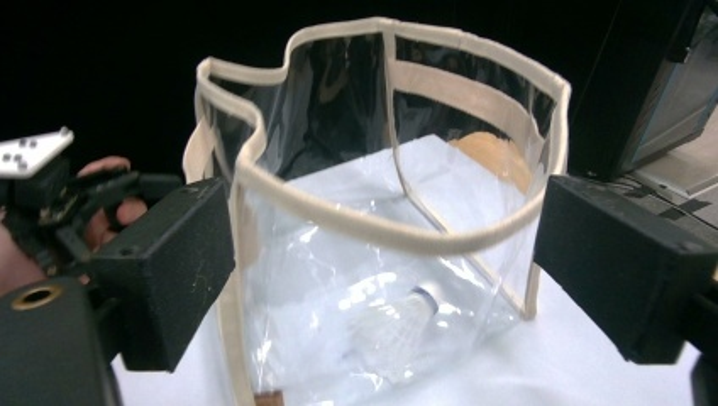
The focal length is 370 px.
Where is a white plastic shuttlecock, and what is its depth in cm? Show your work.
Location: (390, 325)
Edge pixels: (365, 310), (418, 336)
Size in the image = √((418 − 365)² + (336 − 310)²) = 59 px
Actual size ≈ 5.2 cm
Distance from the camera = focal length × actual size / size in the image = 370 × 5.2 / 59 = 32.6 cm
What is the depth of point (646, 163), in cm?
158.2
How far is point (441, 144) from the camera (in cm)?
55.1
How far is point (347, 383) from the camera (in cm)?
28.4
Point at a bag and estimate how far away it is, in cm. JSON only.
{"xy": [427, 146], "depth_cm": 54.7}
